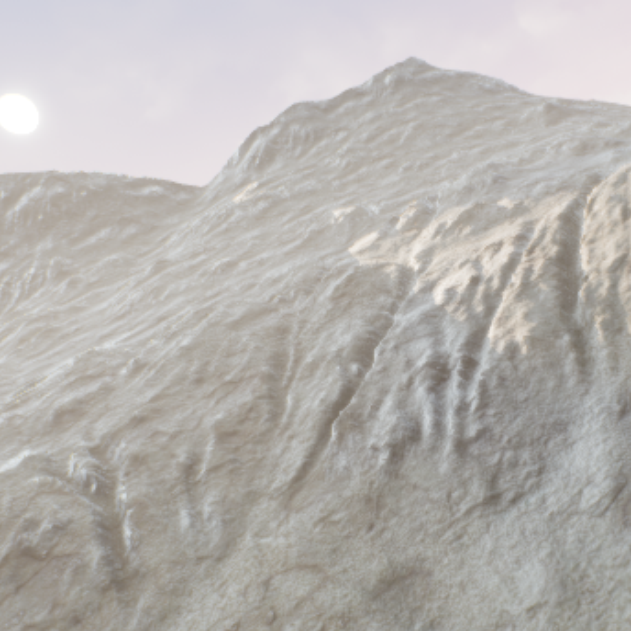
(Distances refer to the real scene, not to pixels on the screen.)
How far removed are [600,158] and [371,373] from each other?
3241 centimetres

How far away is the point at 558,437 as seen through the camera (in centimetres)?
2006

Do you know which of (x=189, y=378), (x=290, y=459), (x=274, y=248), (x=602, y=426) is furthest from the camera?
(x=274, y=248)

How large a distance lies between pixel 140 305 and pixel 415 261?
3069 cm

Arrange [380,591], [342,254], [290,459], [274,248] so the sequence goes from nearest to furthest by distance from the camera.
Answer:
1. [380,591]
2. [290,459]
3. [342,254]
4. [274,248]

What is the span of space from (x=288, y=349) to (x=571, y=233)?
18498 mm

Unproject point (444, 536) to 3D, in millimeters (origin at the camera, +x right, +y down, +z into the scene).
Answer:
(4309, 7361, 18558)

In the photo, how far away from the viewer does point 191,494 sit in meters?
26.2

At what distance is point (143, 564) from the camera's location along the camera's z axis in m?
23.0

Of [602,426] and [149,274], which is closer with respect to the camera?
[602,426]

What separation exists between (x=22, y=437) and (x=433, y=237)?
30.4 metres

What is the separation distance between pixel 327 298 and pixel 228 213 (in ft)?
143

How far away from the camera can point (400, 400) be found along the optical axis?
25607mm

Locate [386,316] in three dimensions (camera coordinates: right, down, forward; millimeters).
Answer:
(4391, 134, 35285)

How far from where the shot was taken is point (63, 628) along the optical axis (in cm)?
2124

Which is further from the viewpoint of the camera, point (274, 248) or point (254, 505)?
point (274, 248)

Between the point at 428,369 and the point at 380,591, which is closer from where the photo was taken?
the point at 380,591

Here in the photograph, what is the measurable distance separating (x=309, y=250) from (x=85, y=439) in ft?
97.0

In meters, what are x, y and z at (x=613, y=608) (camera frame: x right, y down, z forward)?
(7.53, 7.41, 13.41)

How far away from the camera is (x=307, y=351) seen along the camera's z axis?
34657 mm

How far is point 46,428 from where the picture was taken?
36.8 metres

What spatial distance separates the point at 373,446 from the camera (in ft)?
78.0

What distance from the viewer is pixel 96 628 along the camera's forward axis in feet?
68.7
